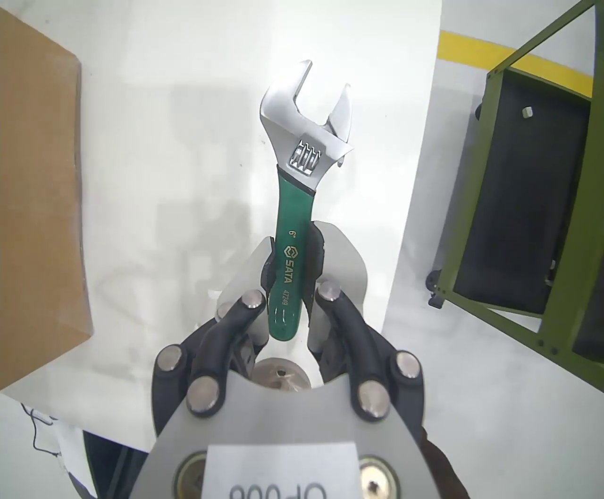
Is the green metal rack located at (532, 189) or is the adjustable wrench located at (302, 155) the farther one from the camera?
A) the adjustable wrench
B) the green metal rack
B)
